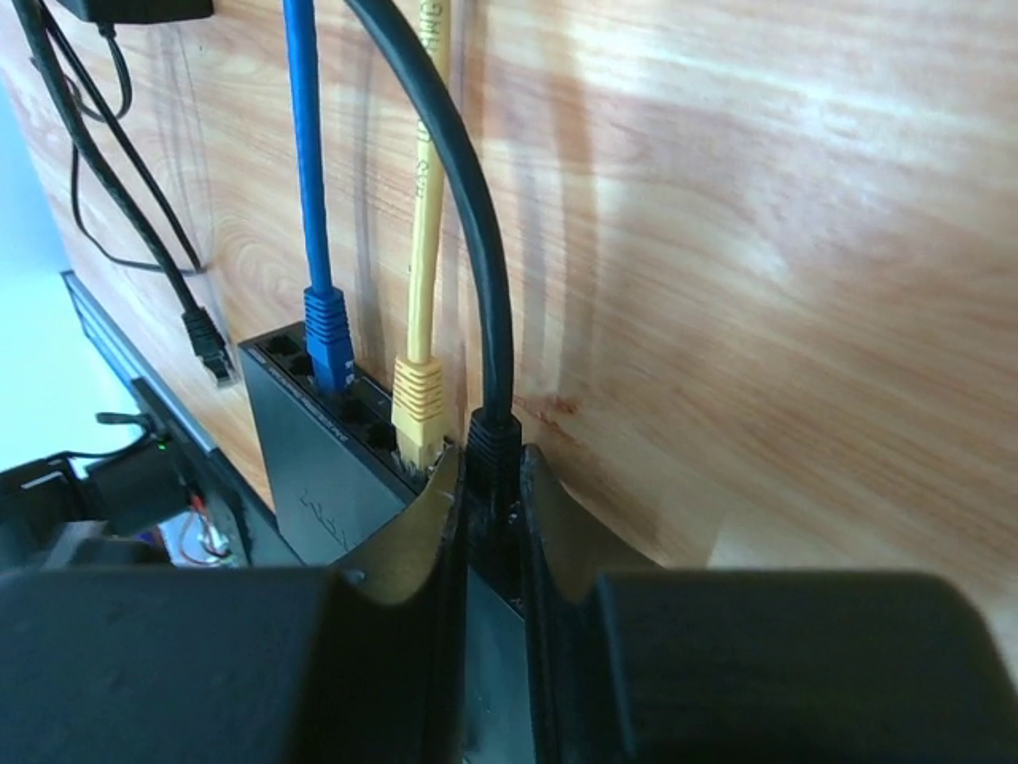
- What does the yellow plug seen at (419,406) measure across, in inches?
- 0.6 inches
- In this picture, how far from the camera is the yellow plug seen at (419,406), in inches?
- 6.2 inches
